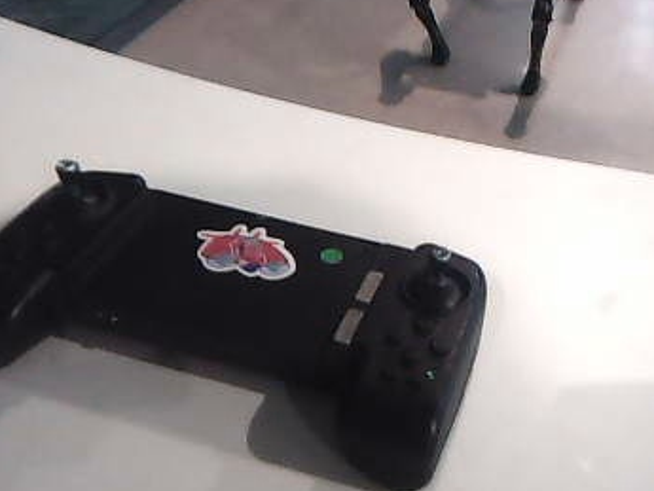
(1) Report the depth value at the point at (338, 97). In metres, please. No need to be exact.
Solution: 1.89 m from the camera.
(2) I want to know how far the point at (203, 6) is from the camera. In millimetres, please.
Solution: Looks like 2241 mm.
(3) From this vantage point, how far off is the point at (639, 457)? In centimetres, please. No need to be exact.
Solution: 34 cm, roughly.
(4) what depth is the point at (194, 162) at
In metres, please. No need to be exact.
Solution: It's about 0.50 m away.
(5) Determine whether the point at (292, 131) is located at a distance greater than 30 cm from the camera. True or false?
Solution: true
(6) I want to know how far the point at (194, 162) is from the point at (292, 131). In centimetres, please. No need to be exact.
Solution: It's about 6 cm.
